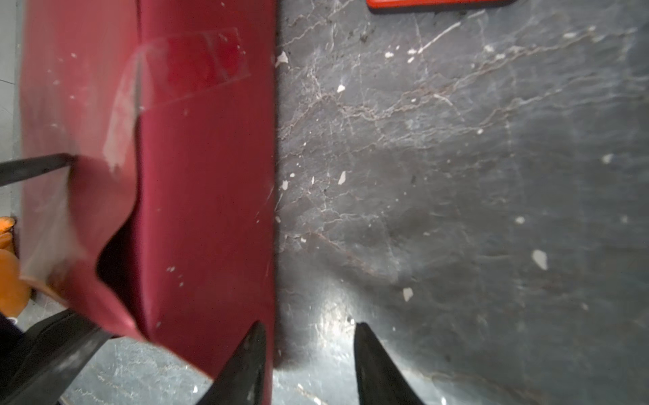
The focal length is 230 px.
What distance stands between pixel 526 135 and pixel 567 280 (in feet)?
0.171

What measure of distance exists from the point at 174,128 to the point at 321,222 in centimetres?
8.0

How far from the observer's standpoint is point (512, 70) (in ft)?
0.294

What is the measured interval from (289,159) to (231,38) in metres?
0.062

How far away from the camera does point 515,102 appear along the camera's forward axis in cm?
8.9

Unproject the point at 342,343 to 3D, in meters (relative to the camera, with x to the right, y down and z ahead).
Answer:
(0.017, 0.071, 0.122)

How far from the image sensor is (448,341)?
0.327 feet

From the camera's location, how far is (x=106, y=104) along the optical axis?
0.086 meters

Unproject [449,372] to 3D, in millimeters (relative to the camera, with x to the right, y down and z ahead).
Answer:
(61, 70, 100)

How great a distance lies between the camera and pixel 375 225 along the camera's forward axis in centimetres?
11.4

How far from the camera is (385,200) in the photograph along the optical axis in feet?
0.367

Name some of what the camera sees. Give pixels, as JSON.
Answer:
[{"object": "clear tape strip", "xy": [190, 63]}]

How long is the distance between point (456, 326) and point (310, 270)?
7.3cm

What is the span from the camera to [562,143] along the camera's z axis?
0.273 ft

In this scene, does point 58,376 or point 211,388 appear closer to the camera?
point 211,388

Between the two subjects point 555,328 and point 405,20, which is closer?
point 555,328

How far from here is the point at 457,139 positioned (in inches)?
3.86

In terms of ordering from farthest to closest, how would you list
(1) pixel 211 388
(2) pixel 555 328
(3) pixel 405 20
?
1. (3) pixel 405 20
2. (2) pixel 555 328
3. (1) pixel 211 388
